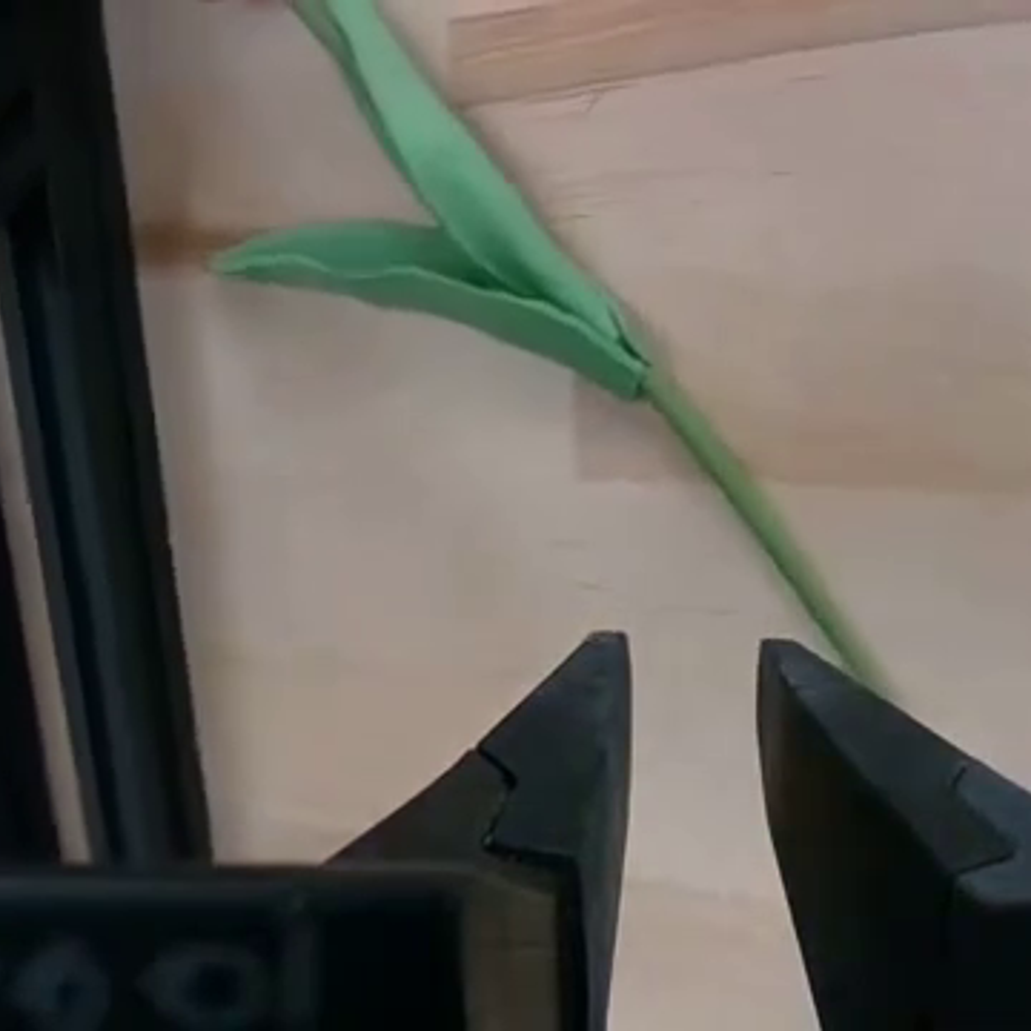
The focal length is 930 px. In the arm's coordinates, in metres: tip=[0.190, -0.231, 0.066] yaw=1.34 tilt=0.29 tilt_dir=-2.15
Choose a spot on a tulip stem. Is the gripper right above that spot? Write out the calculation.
Tulip stem: at (763, 539)
Spot straight below the gripper: (776, 533)
Gap right in the picture ≈ -0.003 m
Gap up in the picture ≈ -0.002 m
Picture right, in the arm's axes = (cos(yaw), sin(yaw)) = (cos(1.34), sin(1.34)) = (0.229, 0.973)
Picture up, in the arm's axes = (-sin(yaw), cos(yaw)) = (-0.973, 0.229)
Move = gap right × picture right + gap up × picture up = -0.003 × (0.229, 0.973) + (-0.002) × (-0.973, 0.229) = (0.001, -0.003) m
Goal = tip + move = (0.190, -0.231) + (0.001, -0.003) = (0.191, -0.234) m
Distance to move = √(0.001² + (-0.003)²) = 0.003 m
Lined up (within 0.02 m)? 0.003 < 0.02, so yes
